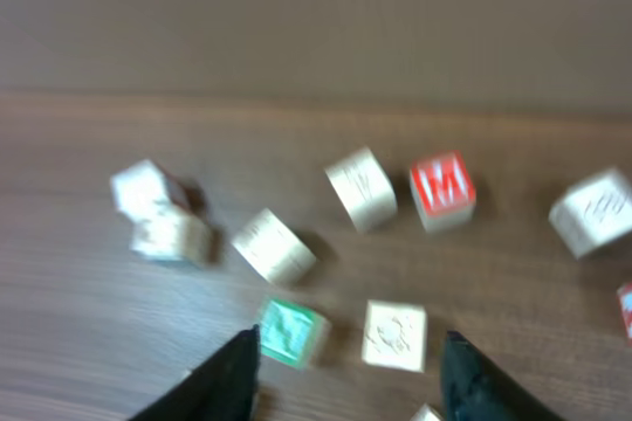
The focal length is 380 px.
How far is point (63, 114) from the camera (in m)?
0.343
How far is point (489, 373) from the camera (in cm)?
7.0
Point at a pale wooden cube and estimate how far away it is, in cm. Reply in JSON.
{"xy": [357, 176], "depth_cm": 23.8}
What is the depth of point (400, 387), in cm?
21.7
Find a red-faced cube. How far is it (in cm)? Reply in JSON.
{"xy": [442, 191], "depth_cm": 22.5}
